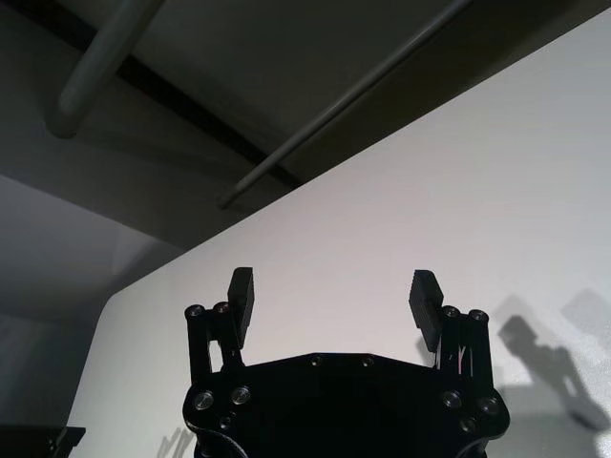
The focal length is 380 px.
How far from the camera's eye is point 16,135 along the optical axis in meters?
0.591

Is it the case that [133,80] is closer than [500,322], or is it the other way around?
[500,322]

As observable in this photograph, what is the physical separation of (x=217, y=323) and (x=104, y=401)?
0.626 meters

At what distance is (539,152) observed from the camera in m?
0.280

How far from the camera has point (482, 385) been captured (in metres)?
0.111

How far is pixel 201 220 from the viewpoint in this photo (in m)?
0.814

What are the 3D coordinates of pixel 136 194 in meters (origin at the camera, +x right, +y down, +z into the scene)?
(-0.326, -0.075, 0.715)

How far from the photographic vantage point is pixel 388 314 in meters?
0.317

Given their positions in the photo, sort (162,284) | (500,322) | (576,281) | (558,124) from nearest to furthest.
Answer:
(576,281) → (500,322) → (558,124) → (162,284)

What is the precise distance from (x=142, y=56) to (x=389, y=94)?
556 millimetres

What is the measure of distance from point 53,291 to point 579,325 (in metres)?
0.938

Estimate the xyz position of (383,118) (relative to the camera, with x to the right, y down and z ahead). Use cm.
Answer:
(19.0, -28.8, 94.5)

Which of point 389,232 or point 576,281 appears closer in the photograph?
point 576,281

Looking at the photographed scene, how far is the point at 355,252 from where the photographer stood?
369 mm

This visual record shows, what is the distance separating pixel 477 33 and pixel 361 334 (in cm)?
74.3

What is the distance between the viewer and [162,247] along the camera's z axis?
2.398ft

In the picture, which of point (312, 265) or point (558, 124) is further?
point (312, 265)

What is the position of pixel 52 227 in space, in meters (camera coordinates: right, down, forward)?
(-0.445, -0.010, 0.649)

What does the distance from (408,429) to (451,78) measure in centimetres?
91.3

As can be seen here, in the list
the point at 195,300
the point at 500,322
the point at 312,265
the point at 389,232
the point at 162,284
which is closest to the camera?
the point at 500,322

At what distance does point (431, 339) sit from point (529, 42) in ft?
2.959

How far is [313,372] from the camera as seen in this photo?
0.370 ft

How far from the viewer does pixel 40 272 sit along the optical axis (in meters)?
0.754
